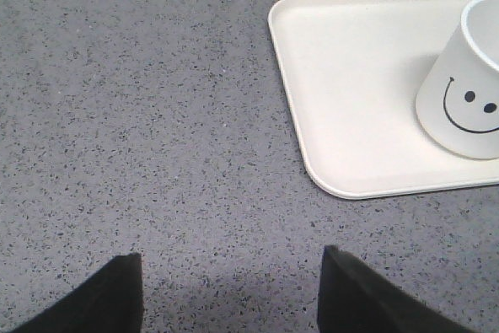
**The white mug: how far in front of the fingers, along the direction the hand points (inches)? Tell me briefly.**
8.0 inches.

**Horizontally speaking, is the white mug right of the tool tip?**
yes

**As viewed from the wrist camera, by how much is the white mug above or below the gripper's line (inches)? Tell me briefly.**
Roughly 1.0 inches up.

